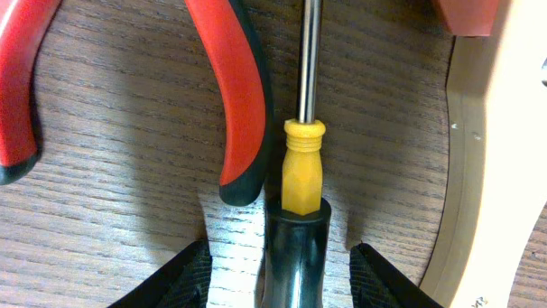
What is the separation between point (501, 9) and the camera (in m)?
0.06

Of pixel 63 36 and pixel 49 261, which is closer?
pixel 63 36

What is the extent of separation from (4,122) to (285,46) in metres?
0.07

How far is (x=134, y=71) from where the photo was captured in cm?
7.6

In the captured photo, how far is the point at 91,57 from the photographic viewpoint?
0.242ft

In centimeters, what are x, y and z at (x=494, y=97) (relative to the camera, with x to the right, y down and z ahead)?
(5.3, -1.4, 6.8)

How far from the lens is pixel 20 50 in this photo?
0.07 meters

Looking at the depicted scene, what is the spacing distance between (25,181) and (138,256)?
3.9cm

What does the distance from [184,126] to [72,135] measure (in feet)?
0.10

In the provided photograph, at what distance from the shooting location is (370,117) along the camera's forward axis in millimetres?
84

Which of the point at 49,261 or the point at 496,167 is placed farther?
the point at 49,261

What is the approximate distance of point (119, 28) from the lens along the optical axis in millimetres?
72

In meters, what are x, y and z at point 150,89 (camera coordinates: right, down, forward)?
(-0.032, -0.017, 0.078)

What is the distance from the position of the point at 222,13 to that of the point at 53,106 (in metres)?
0.05

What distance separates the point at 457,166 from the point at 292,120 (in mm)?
53

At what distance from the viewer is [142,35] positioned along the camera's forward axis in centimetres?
7.3

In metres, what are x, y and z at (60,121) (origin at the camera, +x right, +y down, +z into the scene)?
(-0.057, -0.009, 0.079)

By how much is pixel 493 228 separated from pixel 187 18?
100 millimetres

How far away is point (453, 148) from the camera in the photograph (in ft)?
0.28

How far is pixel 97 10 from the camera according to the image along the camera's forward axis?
2.76 inches
